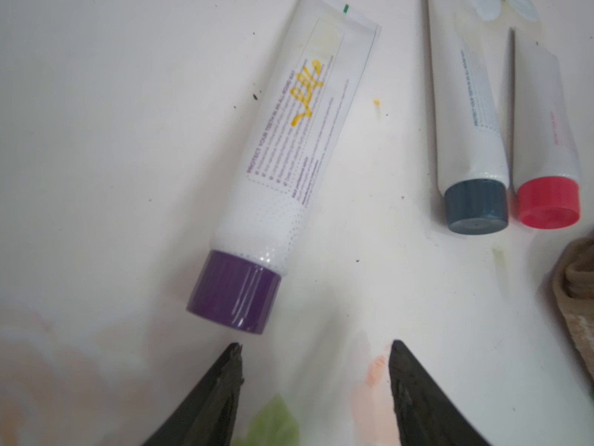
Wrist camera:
Starting from the current fingertip position, how should the arm move in the gripper frame to reach the toothpaste tube located at (294, 154) in millimetres? Reply in plain English.
Estimate: 11mm left, 64mm up and 39mm forward.

Does the dark-capped tube located at (467, 116) lie closer than 300mm to the tips of the claw? Reply YES or NO.
YES

Check whether the red-capped tube located at (544, 116) sits less than 80mm away from the jaw tips. Reply YES or NO.
NO

